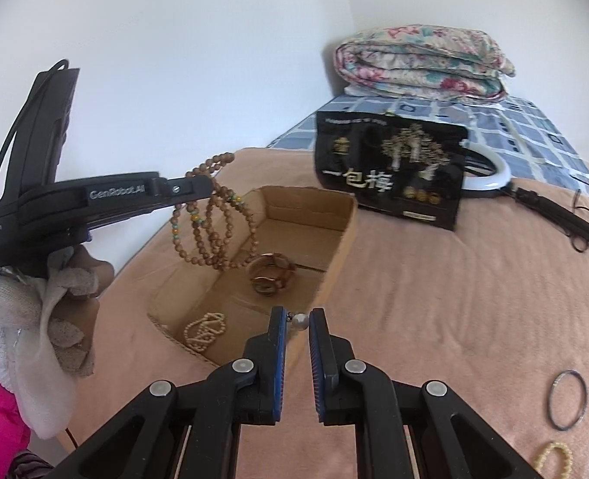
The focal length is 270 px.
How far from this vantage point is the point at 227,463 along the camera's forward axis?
39 mm

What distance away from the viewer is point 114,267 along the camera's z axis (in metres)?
0.434

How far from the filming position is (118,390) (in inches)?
9.99

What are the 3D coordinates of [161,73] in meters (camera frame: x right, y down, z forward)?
(-0.270, -0.337, 0.415)

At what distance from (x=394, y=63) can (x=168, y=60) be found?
2.753ft

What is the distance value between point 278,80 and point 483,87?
30.93 inches

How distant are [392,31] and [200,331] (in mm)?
1130

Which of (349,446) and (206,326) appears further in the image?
(206,326)

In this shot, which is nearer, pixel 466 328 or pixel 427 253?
pixel 466 328

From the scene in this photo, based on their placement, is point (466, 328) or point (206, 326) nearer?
point (466, 328)

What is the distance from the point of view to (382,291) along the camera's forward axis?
0.299 m

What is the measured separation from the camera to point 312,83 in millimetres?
903

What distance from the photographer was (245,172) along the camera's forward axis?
0.589 meters

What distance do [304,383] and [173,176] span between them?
480 mm

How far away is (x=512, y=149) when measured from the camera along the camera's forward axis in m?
0.514

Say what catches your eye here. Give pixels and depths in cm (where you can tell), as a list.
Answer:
- box (340, 241)
- black snack bag (390, 168): 36.1 cm
- checked bedsheet (541, 133)
- cream pearl strand (204, 331)
- coiled brown bracelet (271, 275)
- cream bead bracelet (555, 463)

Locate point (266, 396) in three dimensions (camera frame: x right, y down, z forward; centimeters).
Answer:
(-0.8, 4.4, 6.5)

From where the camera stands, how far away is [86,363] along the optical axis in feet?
0.393
